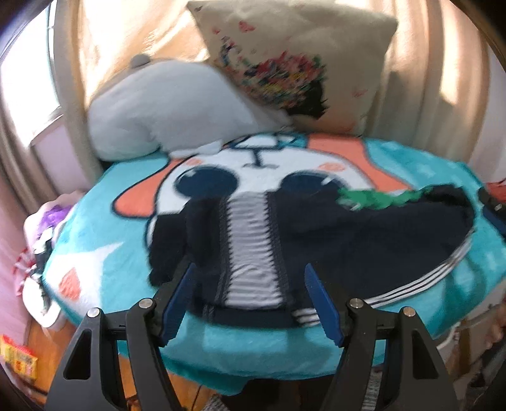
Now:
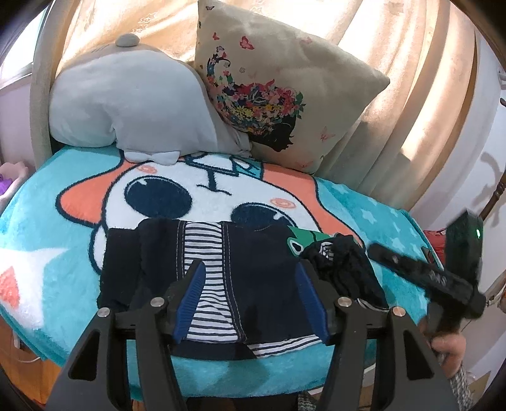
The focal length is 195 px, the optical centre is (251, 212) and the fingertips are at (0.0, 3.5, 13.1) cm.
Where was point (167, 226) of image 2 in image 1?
[210, 204]
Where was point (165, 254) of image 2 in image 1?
[210, 228]
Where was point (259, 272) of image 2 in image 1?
[309, 232]
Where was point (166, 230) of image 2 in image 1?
[209, 208]
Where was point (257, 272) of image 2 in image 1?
[307, 231]
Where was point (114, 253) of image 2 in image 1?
[159, 237]
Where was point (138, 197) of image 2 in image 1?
[188, 186]
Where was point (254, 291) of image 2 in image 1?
[306, 249]
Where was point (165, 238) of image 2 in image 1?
[209, 215]
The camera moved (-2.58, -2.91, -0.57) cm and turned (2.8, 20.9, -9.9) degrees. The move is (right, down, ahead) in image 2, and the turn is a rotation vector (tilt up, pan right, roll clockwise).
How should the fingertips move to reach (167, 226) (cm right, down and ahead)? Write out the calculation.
Same point in image 1: (210, 204)
Lens distortion: too large to triangulate
Depth by eye ≈ 18.2 cm
Right of the camera ≈ -8.4 cm
Down from the camera ≈ 1.4 cm
From the fingertips = (right, down, depth) − fingertips = (-8.4, 1.4, 18.2) − (0.0, 3.5, 13.1) = (-8.4, -2.1, 5.1) cm
Between the fingers? no
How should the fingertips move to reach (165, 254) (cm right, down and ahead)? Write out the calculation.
Same point in image 1: (210, 228)
Lens distortion: too large to triangulate
Depth by eye ≈ 16.7 cm
Right of the camera ≈ -8.0 cm
Down from the camera ≈ 3.9 cm
From the fingertips = (right, down, depth) − fingertips = (-8.0, 3.9, 16.7) − (0.0, 3.5, 13.1) = (-8.0, 0.4, 3.6) cm
Between the fingers? no
